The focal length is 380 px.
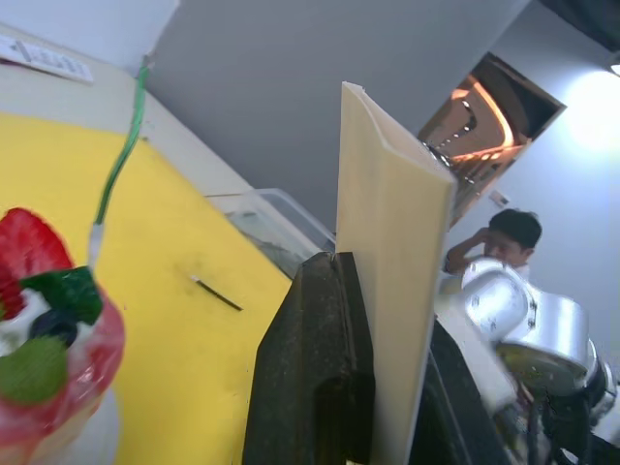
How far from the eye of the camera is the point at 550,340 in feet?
0.799

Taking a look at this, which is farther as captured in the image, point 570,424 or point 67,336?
point 570,424

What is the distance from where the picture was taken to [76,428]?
14.0 centimetres

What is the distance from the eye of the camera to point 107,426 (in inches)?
7.20

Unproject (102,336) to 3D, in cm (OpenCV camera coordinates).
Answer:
(-8.3, 4.1, 15.3)

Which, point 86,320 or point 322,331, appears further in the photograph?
point 86,320

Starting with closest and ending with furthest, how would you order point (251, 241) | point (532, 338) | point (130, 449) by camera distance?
point (130, 449)
point (532, 338)
point (251, 241)

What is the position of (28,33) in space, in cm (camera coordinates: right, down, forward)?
(-43.4, -31.3, 58.3)

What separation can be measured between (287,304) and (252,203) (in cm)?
46.5

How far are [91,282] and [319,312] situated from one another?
0.116 m

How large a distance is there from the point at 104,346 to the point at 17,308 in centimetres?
3.7

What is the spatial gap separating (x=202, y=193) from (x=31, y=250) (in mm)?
409

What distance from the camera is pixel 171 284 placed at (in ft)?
1.026

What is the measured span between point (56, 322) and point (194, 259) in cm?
23.6

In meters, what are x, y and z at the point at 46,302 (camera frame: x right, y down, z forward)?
(-0.093, 0.024, 0.133)

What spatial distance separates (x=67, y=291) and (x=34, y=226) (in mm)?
36

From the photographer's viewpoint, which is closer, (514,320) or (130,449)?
(130,449)

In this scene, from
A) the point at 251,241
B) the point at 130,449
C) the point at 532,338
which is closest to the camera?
the point at 130,449

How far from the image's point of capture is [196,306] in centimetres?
31.2

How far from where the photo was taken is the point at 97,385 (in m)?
0.142

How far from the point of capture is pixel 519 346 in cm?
24.4

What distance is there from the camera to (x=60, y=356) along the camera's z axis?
12.3 cm

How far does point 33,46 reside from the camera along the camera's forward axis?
530mm
